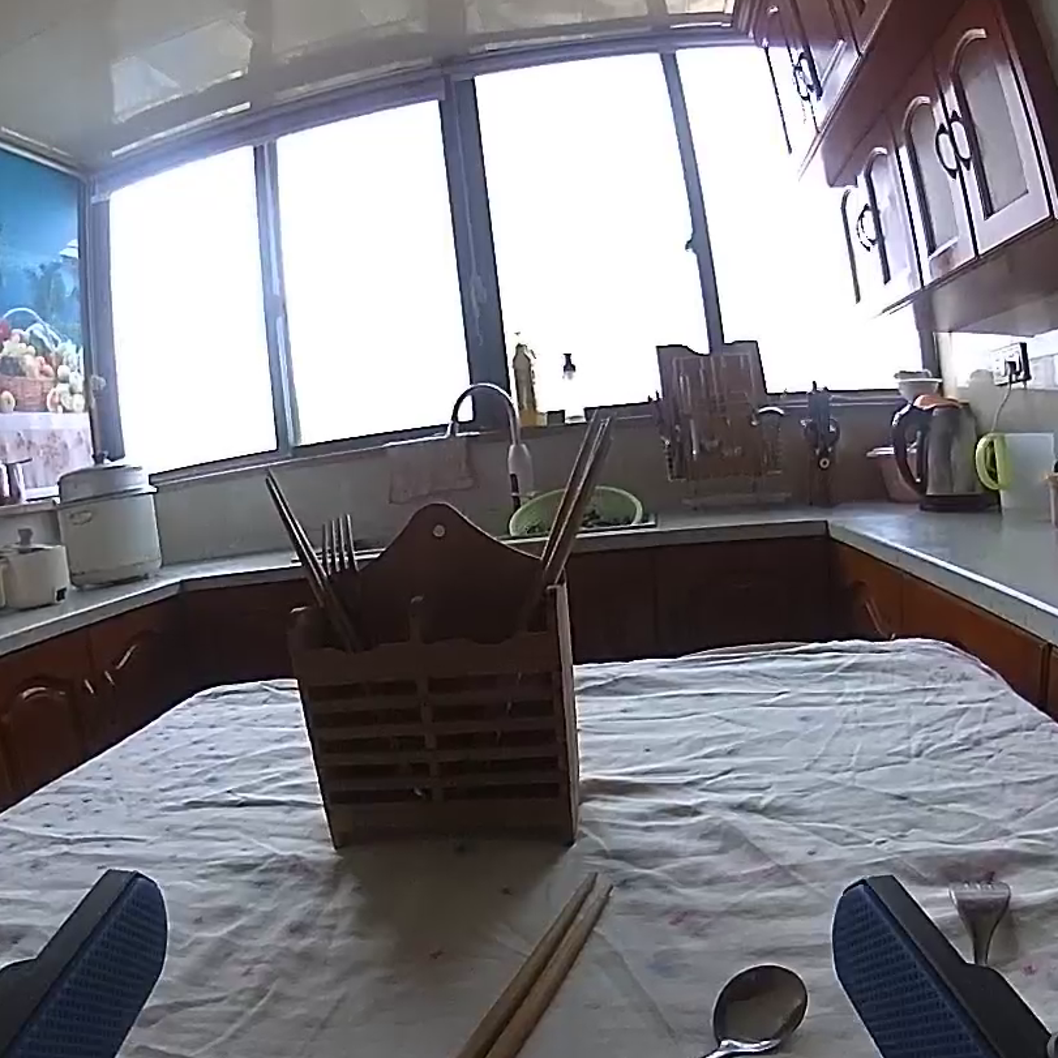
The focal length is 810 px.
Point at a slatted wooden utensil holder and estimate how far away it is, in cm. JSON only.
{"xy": [429, 740], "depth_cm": 42.8}
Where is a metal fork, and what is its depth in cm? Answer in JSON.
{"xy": [981, 899], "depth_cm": 28.1}
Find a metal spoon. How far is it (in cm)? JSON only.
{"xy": [755, 1011], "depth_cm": 25.0}
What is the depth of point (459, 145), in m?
2.120
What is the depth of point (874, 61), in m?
1.075
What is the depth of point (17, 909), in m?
0.377
